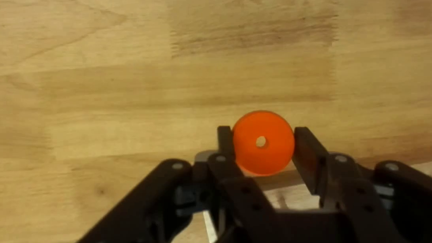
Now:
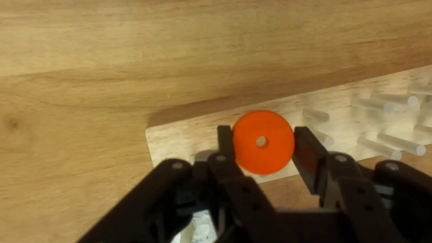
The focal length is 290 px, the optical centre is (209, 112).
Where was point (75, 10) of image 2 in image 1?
[151, 109]
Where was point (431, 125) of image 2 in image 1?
hidden
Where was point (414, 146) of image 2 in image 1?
hidden
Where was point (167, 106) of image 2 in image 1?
hidden
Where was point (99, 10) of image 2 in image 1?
[169, 110]
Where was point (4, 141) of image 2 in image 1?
[94, 203]
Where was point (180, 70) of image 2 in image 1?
hidden
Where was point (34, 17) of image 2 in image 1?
[120, 114]
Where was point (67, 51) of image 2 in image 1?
[143, 139]
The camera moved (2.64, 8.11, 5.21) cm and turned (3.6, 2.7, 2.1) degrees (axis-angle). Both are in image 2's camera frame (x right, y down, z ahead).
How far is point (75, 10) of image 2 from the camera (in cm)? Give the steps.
In image 1: (151, 109)
Lens distortion: small
Corrected for the turn = (151, 109) rotated by (-3.6, -2.7, -2.1) degrees = (137, 130)
Shift in y = 130 - 10 = 120 px
Pixels from centre = 130 - 112 = 18 px
Depth = (focal length * move down - pixels from centre * move ahead) / shift = (290 * 8.11 - 18 * 5.21) / 120 = (2351.9 - 93.78) / 120 = 2258.12 / 120 = 18.8 cm
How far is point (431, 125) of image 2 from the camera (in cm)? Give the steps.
In image 1: hidden, so can't triangulate
Estimated depth ~ 19.8 cm
